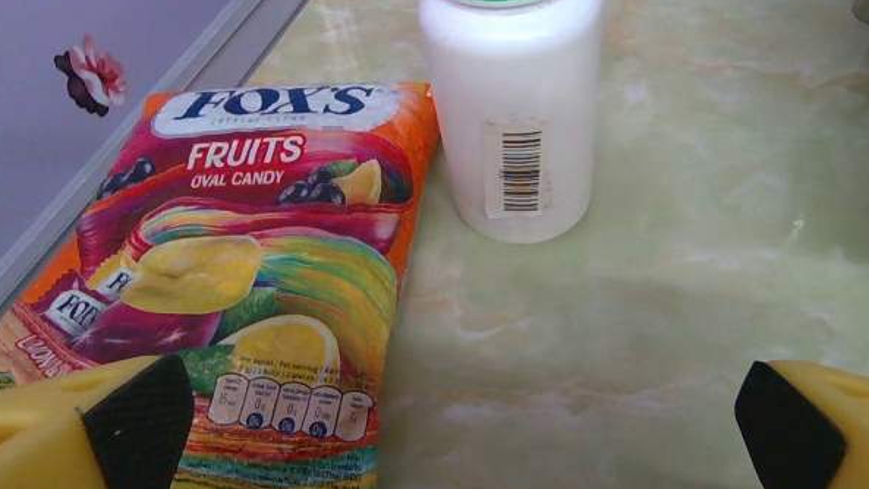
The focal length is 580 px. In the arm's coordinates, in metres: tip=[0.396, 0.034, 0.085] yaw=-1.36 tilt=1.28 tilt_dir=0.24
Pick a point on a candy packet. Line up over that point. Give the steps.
Candy packet: at (239, 275)
Spot straight below the gripper: (498, 485)
Offset right in the picture ~ -0.071 m
Offset up in the picture ~ 0.048 m
Picture right, in the arm's axes = (cos(yaw), sin(yaw)) = (cos(-1.36), sin(-1.36)) = (0.209, -0.978)
Picture up, in the arm's axes = (-sin(yaw), cos(yaw)) = (0.978, 0.209)
Move = offset right * picture right + offset up * picture up = -0.071 * (0.209, -0.978) + 0.048 * (0.978, 0.209) = (0.032, 0.079) m
Goal = tip + move = (0.396, 0.034) + (0.032, 0.079) = (0.428, 0.113) m
Distance to move = sqrt(0.032**2 + 0.079**2) = 0.085 m
Lined up before moving (within 0.02 m)? 0.085 >= 0.02, so no
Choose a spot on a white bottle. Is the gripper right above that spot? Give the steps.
White bottle: at (513, 69)
Spot straight below the gripper: (498, 485)
Offset right in the picture ~ 0.011 m
Offset up in the picture ~ 0.071 m
Picture right, in the arm's axes = (cos(yaw), sin(yaw)) = (cos(-1.36), sin(-1.36)) = (0.209, -0.978)
Picture up, in the arm's axes = (-sin(yaw), cos(yaw)) = (0.978, 0.209)
Move = offset right * picture right + offset up * picture up = 0.011 * (0.209, -0.978) + 0.071 * (0.978, 0.209) = (0.072, 0.004) m
Goal = tip + move = (0.396, 0.034) + (0.072, 0.004) = (0.468, 0.038) m
Distance to move = sqrt(0.072**2 + 0.004**2) = 0.072 m
Lined up (within 0.02 m)? 0.072 >= 0.02, so no
